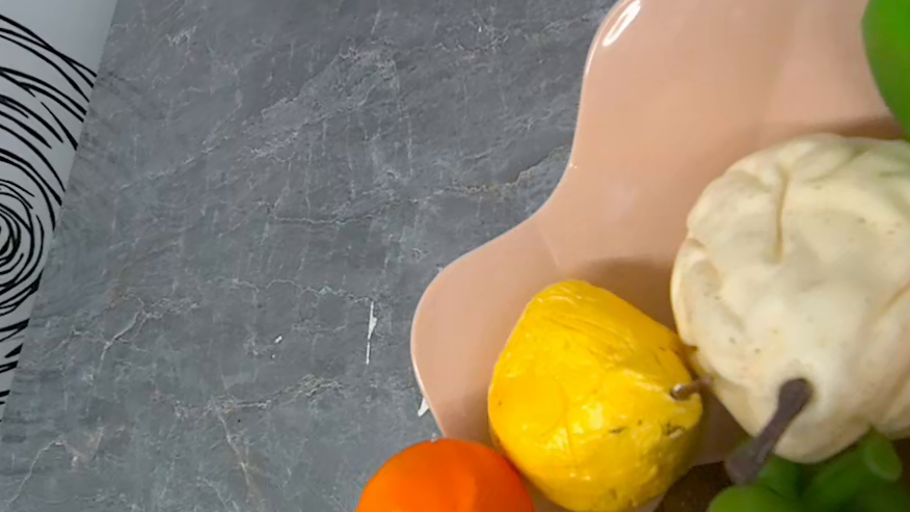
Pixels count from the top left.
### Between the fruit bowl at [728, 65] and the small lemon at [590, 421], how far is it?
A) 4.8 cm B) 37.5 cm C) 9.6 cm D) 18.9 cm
C

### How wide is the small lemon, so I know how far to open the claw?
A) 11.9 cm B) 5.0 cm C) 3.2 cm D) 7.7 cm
B

